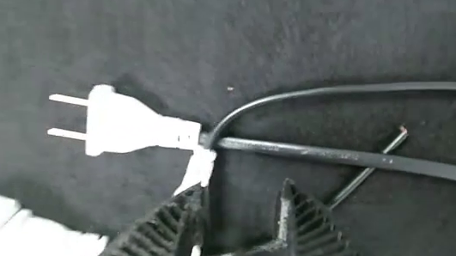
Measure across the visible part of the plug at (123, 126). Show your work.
Actual span ≈ 2.1 cm
Endpoints: (121, 94), (125, 152)
Span in pixels = sqrt((125 - 121)^2 + (152 - 94)^2) = 58 px
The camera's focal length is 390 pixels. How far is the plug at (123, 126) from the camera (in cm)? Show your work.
Depth = focal length * actual span / span in pixels = 390 * 2.1 / 58 = 14.1 cm
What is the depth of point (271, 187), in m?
0.14
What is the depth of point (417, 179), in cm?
13.4
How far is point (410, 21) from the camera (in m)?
0.12
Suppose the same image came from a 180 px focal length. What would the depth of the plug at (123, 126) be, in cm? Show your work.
Depth = focal length * actual span / span in pixels = 180 * 2.1 / 58 = 6.5 cm
